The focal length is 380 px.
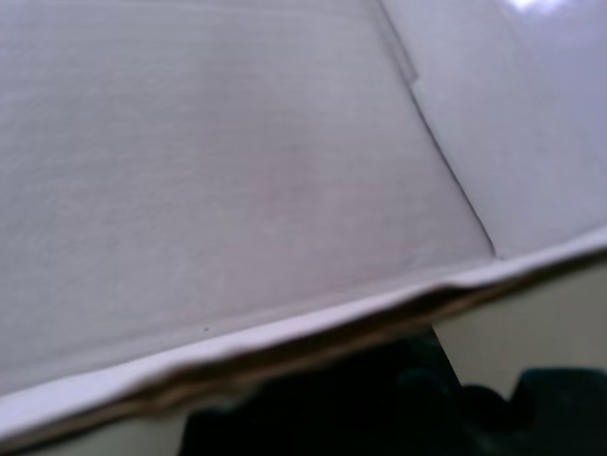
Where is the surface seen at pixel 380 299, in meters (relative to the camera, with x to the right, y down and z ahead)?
(0.014, 0.013, 0.070)

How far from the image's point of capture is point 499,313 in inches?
2.89

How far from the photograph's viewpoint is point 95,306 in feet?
0.213

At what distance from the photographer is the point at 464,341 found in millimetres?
71

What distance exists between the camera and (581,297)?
7.4 centimetres

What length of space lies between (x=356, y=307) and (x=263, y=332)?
0.056 feet

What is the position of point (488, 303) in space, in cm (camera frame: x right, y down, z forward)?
(3.3, 1.3, 6.8)

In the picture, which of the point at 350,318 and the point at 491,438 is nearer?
the point at 491,438

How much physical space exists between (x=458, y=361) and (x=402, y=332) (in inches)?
0.71

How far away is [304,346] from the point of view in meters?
0.063

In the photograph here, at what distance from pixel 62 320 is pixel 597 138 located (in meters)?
0.109

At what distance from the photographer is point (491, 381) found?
0.069 m

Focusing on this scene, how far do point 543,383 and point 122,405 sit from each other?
54 mm

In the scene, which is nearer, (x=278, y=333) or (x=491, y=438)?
(x=491, y=438)

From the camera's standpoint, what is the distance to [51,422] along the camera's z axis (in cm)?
5.4

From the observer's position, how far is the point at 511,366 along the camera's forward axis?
0.224ft

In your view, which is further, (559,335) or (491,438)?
(559,335)

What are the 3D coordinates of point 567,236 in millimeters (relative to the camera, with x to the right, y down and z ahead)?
(45, 1, 65)

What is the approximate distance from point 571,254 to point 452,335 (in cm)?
2.4

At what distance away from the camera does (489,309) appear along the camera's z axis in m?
0.074

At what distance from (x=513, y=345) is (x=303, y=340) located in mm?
38
